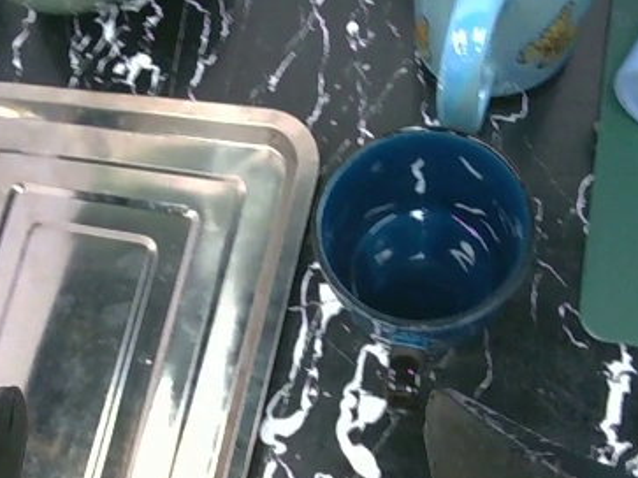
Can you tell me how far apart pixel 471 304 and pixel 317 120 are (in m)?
0.139

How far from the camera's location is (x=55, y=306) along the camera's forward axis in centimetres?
39.3

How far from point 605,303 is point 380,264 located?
0.110m

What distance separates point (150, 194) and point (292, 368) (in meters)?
0.137

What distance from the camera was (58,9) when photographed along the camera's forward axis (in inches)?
16.55

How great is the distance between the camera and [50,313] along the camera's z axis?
392 mm

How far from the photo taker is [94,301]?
1.283 ft

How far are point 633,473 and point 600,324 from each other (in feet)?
0.234

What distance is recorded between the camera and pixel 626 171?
0.374 meters

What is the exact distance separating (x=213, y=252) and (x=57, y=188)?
11.4cm

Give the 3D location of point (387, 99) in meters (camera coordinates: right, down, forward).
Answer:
(0.038, -0.078, 0.409)

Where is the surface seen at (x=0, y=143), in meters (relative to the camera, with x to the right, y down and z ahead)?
(-0.207, -0.063, 0.436)

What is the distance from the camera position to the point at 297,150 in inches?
15.60

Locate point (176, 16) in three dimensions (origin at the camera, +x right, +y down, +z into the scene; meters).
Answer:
(-0.092, -0.142, 0.450)

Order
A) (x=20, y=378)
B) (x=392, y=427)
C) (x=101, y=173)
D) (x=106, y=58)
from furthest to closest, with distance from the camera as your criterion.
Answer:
(x=106, y=58), (x=101, y=173), (x=20, y=378), (x=392, y=427)

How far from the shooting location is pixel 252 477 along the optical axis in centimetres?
34.8

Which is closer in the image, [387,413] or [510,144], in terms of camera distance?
[387,413]

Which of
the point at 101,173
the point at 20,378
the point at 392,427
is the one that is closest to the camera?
the point at 392,427

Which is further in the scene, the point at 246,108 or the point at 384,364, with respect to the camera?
the point at 246,108

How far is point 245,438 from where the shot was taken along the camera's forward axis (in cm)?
35.0

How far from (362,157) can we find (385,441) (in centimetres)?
14.3

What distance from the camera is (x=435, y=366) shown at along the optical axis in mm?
355
